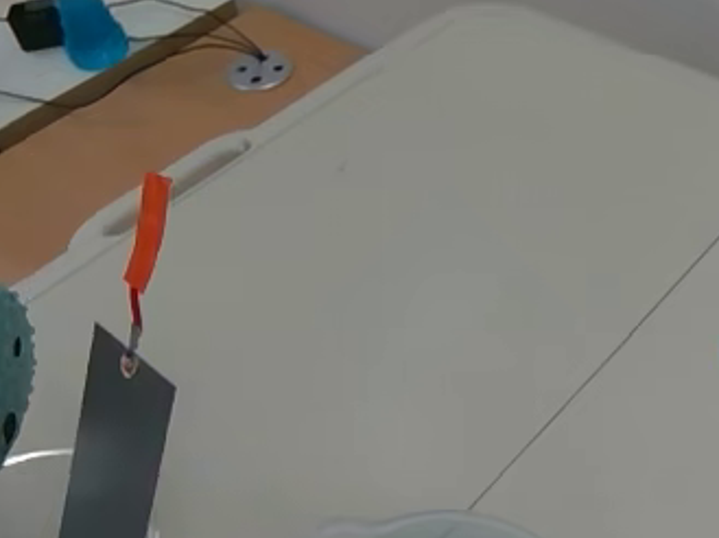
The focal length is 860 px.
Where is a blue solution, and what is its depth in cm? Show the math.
Position in the image: (92, 38)
Endpoints: (63, 40), (112, 15)
Size in the image = √((112 - 63)² + (40 - 15)²) = 55 px
True size ≈ 6.1 cm
Depth = focal length · true size / size in the image = 860 · 6.1 / 55 = 95.4 cm
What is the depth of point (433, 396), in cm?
39.2
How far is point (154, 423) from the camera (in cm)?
24.6
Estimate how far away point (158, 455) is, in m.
0.245
